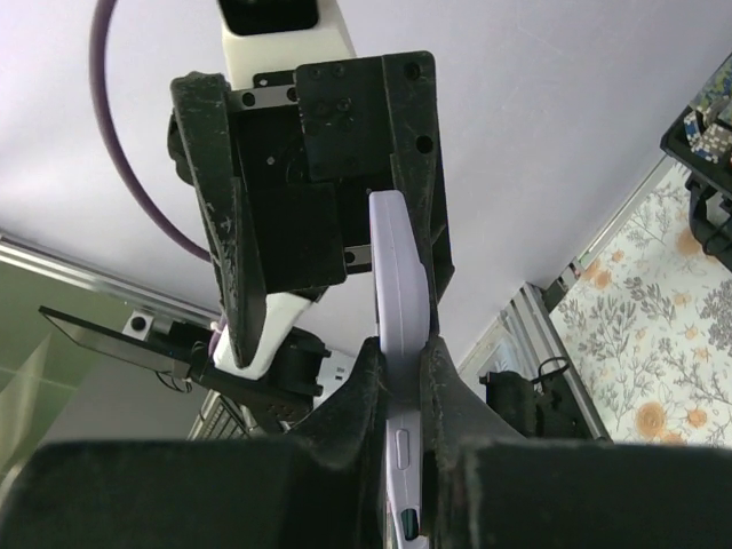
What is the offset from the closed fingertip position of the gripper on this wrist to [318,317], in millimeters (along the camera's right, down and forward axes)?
(-95, 57, 745)

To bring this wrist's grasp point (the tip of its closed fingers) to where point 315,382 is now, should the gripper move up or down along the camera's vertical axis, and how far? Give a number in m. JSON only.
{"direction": "down", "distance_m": 0.104}

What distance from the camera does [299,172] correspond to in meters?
0.235

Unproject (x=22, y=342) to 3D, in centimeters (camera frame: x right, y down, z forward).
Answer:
(-199.7, 39.9, 303.4)

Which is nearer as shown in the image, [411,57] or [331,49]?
[411,57]

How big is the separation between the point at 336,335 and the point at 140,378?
188.4 cm

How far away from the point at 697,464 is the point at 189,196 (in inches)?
32.14

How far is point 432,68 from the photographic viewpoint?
0.209 m

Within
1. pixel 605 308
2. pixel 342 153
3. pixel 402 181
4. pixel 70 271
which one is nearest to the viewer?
pixel 402 181

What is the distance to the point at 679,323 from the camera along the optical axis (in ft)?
1.734

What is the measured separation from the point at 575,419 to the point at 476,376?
0.942ft

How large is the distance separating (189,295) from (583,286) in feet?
2.138

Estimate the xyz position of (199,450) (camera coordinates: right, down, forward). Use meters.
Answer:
(-0.011, 0.012, 0.034)

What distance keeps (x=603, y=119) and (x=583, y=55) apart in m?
0.100

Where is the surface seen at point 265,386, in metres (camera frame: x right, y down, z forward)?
(-0.108, 0.122, 0.548)

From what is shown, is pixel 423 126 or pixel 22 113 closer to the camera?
pixel 423 126

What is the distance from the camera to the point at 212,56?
672mm

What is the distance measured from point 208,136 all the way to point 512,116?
593 millimetres

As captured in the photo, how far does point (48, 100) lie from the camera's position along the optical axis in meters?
0.707

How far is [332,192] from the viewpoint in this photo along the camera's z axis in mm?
232

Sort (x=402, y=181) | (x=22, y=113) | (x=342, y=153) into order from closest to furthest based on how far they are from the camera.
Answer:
(x=402, y=181) < (x=342, y=153) < (x=22, y=113)

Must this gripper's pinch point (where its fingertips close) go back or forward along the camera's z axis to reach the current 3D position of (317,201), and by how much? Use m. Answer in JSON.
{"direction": "forward", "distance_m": 0.084}

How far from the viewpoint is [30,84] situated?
69.6 cm

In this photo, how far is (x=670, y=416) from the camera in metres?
0.495

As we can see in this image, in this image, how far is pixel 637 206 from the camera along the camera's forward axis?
689mm

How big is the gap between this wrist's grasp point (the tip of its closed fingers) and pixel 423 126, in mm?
101

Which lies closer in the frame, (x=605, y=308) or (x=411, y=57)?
(x=411, y=57)
